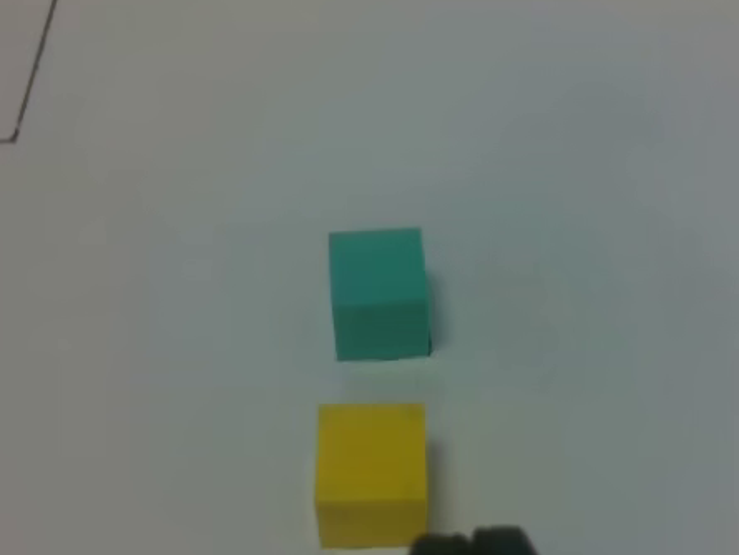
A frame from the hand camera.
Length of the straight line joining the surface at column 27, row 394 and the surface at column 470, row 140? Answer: 252 millimetres
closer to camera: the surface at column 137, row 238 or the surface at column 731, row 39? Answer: the surface at column 137, row 238
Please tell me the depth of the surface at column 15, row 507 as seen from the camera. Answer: 398 millimetres
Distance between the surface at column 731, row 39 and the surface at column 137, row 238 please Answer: 357 millimetres
